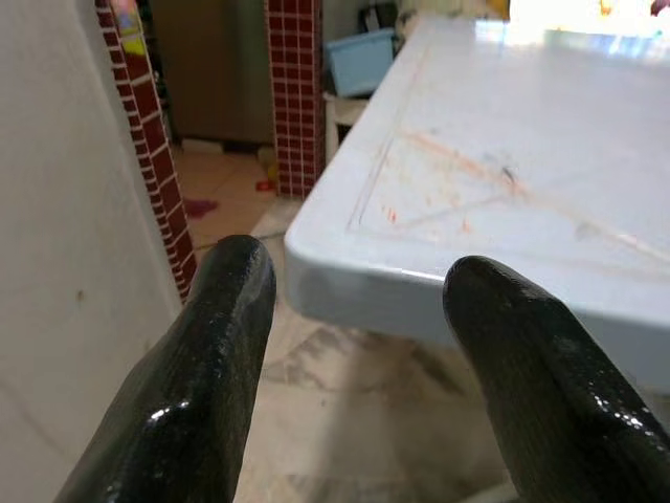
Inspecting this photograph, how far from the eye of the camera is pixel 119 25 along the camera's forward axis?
0.53m

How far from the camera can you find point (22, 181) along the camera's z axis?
49.2cm

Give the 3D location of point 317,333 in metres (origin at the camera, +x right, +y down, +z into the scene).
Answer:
(-0.059, 0.225, 1.135)

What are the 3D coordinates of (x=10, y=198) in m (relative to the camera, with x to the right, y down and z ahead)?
(-0.376, -0.058, 0.480)

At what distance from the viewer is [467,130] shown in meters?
0.37

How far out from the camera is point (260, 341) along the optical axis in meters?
0.09

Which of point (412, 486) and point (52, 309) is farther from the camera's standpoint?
point (412, 486)

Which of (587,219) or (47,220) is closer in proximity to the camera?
(587,219)

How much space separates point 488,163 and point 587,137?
0.395 feet

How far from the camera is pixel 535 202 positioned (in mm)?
277

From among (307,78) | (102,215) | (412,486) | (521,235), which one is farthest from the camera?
(307,78)

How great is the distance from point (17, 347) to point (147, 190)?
265 millimetres

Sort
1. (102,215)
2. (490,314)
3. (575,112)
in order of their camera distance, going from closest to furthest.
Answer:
(490,314) < (575,112) < (102,215)

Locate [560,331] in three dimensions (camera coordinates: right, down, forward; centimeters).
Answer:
(3.5, 1.3, 6.7)

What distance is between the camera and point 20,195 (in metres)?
0.49

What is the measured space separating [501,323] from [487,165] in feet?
0.87

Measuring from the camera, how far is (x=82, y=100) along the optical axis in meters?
0.55

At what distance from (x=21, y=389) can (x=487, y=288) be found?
0.62 metres

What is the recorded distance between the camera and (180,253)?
729 millimetres

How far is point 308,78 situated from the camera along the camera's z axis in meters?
1.35

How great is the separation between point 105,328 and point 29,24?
0.41 m

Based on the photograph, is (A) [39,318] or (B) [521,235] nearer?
(B) [521,235]

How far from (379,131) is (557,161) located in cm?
14.4
